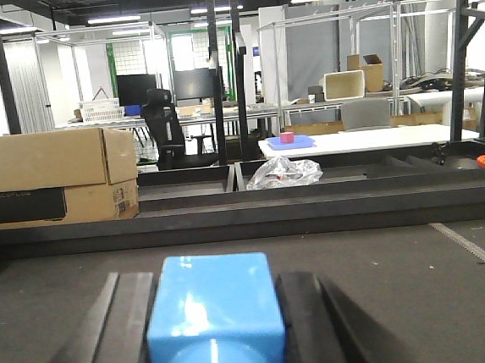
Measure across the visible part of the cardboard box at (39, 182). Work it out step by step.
Actual size ≈ 21.0 cm
Opposite edges: (35, 134), (43, 224)
Apparent size = √((43 - 35)² + (224 - 134)²) = 90 px
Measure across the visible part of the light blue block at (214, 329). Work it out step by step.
Actual size ≈ 2.7 cm
Opposite edges: (148, 329), (283, 329)
Apparent size = 283 - 148 = 135 px
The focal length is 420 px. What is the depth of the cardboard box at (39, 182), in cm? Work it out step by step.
Distance = focal length · actual size / apparent size = 420 · 21.0 / 90 = 98.0 cm
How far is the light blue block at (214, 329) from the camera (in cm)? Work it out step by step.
Distance = focal length · actual size / apparent size = 420 · 2.7 / 135 = 8.4 cm
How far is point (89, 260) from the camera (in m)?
0.936
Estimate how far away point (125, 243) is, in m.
0.969
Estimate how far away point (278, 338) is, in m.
0.082
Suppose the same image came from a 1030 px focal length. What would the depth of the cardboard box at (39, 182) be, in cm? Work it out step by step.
Distance = focal length · actual size / apparent size = 1030 · 21.0 / 90 = 240.3 cm
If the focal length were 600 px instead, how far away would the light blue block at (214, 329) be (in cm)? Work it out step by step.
Distance = focal length · actual size / apparent size = 600 · 2.7 / 135 = 12.0 cm
